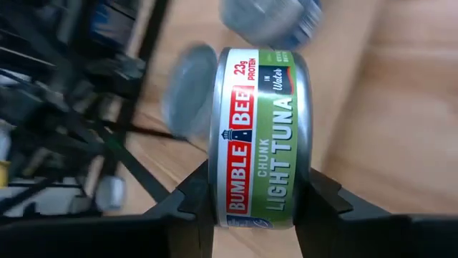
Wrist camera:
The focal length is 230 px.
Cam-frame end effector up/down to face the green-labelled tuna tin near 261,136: up
